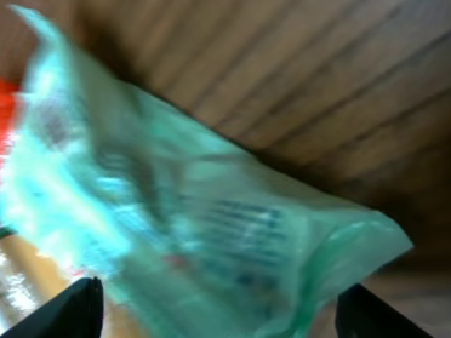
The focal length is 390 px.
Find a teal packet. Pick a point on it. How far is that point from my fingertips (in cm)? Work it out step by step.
Where the fingertips would meet: at (219, 301), depth ≈ 9.5 cm
Teal packet: at (222, 248), depth ≈ 10.9 cm
Forward = object depth - fingertip depth = 10.9 - 9.5 = 1.4 cm
Right of the fingertips ≈ 0.1 cm
Down from the fingertips ≈ -0.9 cm
Distance = sqrt(forward^2 + right^2 + down^2) = sqrt(1.4^2 + 0.1^2 + (-0.9)^2) = 1.7 cm
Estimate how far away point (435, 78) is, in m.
0.08
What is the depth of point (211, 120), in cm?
12.0
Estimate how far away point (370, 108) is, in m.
0.09
